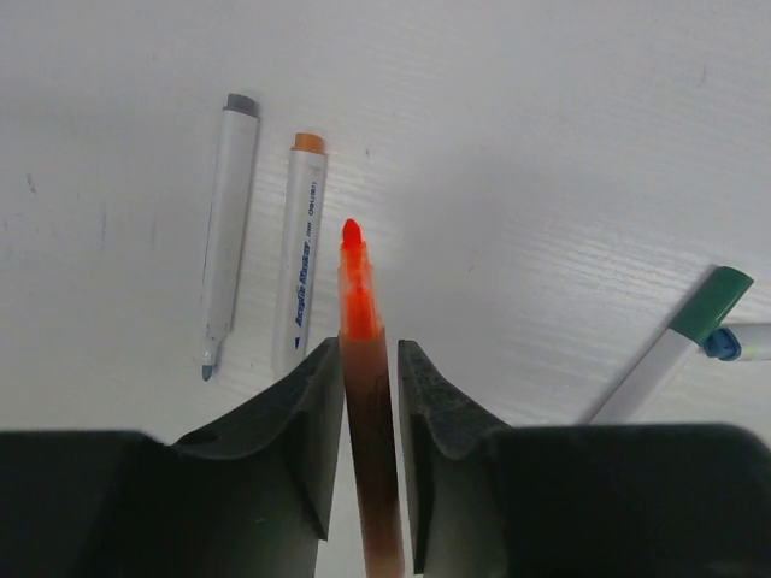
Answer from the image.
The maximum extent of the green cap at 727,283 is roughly 3.0 centimetres.
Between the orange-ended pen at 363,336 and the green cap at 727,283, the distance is 13.8 centimetres.
